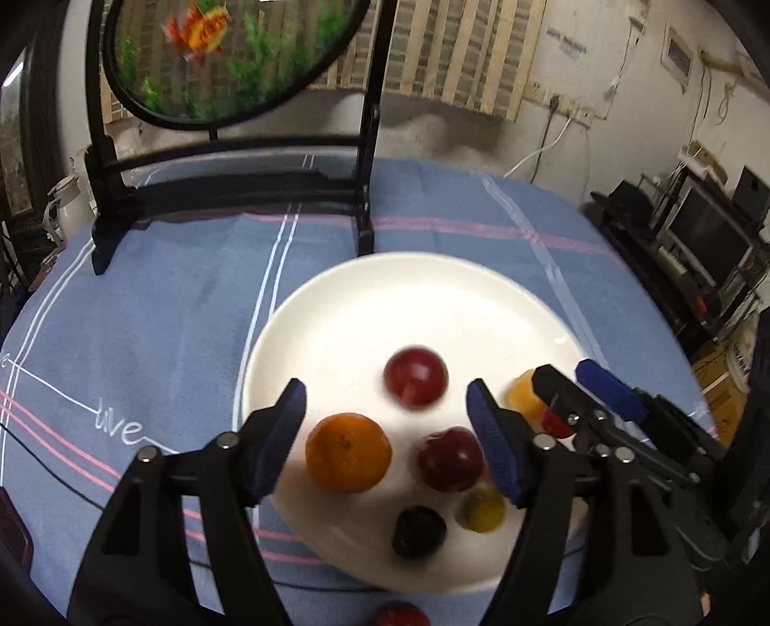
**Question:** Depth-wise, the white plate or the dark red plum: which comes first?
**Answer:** dark red plum

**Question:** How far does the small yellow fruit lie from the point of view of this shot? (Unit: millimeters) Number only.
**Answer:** 126

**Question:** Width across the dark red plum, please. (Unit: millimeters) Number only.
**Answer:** 40

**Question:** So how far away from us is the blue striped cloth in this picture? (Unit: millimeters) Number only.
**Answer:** 213

